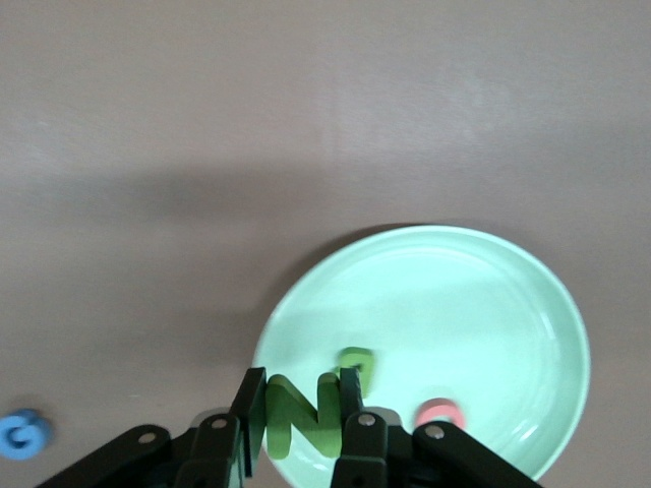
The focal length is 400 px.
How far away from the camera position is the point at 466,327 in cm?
24.6

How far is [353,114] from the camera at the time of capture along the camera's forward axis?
0.721 ft

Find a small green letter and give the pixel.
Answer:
(356, 363)

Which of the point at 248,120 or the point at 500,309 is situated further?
the point at 500,309

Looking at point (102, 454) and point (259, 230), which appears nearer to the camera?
point (102, 454)

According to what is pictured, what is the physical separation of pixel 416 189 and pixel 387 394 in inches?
5.21

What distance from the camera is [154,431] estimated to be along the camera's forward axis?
11.1cm

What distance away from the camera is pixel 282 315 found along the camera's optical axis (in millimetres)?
223

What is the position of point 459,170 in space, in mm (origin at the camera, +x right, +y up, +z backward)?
(76, 44, -228)

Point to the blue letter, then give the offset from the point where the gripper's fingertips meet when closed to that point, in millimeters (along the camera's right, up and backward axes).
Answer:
(23,434), offset (-184, -61, -86)

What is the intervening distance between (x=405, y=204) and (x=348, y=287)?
0.059 meters

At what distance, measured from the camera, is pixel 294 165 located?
8.85 inches

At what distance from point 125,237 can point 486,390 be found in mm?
245

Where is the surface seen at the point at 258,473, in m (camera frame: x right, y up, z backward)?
(-0.047, -0.155, -0.267)

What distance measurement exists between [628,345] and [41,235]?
0.372 m

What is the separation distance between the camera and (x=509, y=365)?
25.1cm

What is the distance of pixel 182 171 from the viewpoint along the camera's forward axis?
0.224 meters

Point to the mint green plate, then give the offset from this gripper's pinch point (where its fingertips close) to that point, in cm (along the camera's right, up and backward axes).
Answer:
(487, 294), offset (10.9, 3.0, -7.6)

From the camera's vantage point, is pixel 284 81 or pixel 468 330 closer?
pixel 284 81

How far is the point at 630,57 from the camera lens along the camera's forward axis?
216mm
